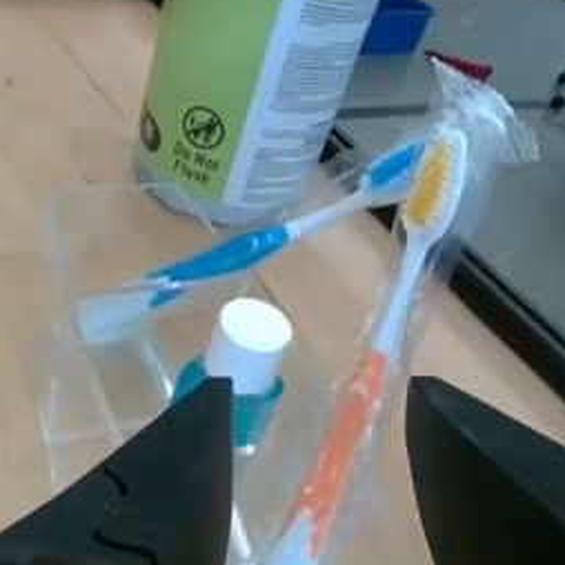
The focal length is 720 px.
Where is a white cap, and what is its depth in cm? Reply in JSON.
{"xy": [250, 343], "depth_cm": 20.8}
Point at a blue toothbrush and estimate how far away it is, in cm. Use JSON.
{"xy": [110, 312], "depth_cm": 28.0}
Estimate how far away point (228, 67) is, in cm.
34.8
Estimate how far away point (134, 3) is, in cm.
62.5
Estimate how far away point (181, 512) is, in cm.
6.6
